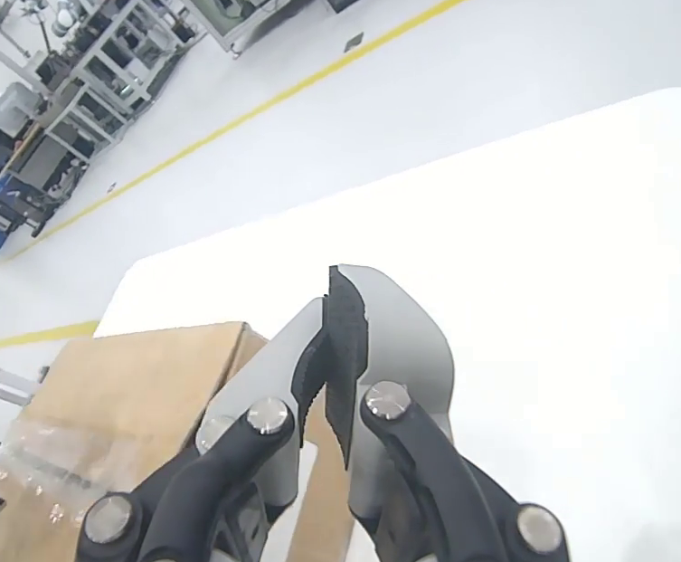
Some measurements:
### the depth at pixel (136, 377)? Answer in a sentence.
Relative to the camera, pixel (136, 377) sits at a depth of 1.1 ft.

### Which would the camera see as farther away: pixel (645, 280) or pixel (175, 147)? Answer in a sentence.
Of pixel (645, 280) and pixel (175, 147), the camera is farther from pixel (175, 147).

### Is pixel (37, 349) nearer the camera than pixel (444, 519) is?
no

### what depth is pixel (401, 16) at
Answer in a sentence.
The distance from the camera to pixel (401, 16) comes out to 7.2 ft.

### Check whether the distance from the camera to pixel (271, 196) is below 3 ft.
no

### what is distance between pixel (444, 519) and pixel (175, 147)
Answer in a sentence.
Pixel (444, 519) and pixel (175, 147) sit about 12.0 ft from each other.

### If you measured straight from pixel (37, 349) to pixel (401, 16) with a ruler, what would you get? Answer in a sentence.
Pixel (37, 349) and pixel (401, 16) are 10.2 ft apart.

